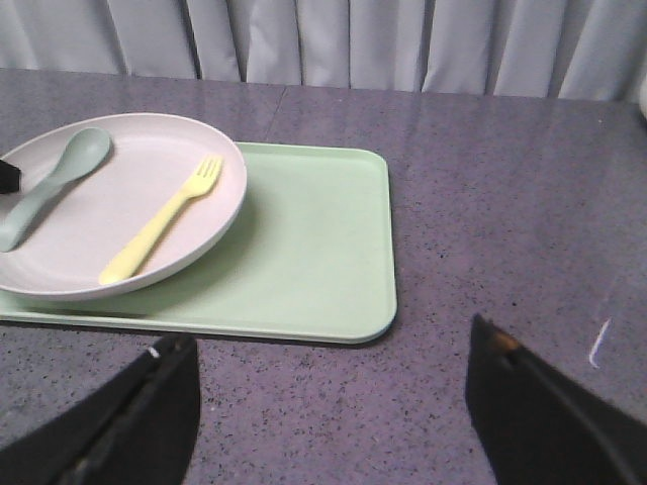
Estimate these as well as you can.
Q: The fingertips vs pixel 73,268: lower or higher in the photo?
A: In the photo, the fingertips appear lower than pixel 73,268.
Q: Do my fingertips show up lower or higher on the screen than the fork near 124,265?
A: The fingertips are lower in the 2D image.
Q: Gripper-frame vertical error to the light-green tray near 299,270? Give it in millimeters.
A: Move the gripper 98 millimeters down.
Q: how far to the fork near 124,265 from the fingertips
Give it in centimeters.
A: About 31.9 centimeters from the fork near 124,265.
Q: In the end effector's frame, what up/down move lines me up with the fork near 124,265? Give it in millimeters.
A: The up/down offset of the fork near 124,265 from the tool axis, in the gripper frame, is 93 millimeters down.
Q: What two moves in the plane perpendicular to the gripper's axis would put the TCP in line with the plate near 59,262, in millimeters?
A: Move 212 millimeters to the left and 92 millimeters down.
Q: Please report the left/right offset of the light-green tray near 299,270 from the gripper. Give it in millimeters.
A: About 21 millimeters to the left.
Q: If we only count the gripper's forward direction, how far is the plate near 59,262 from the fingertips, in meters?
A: It's 0.264 meters.
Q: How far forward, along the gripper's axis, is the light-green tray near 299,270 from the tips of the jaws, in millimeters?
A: 262 millimeters in the pointing direction.
